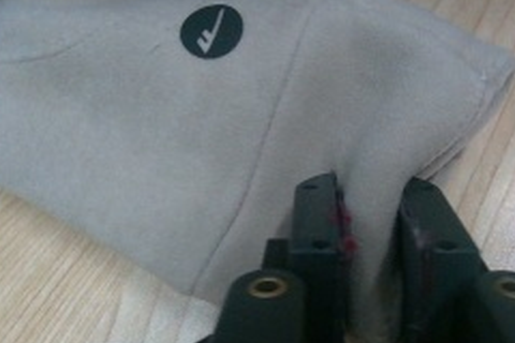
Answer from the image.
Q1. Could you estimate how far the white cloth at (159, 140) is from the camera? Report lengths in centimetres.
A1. The white cloth at (159, 140) sits about 13.3cm away.

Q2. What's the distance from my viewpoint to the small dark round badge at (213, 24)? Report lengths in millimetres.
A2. The camera is 140mm from the small dark round badge at (213, 24).

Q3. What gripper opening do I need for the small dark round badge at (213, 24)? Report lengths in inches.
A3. I'd estimate 0.7in.

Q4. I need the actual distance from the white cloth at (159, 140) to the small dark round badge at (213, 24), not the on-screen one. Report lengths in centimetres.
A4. 3.9cm or so.

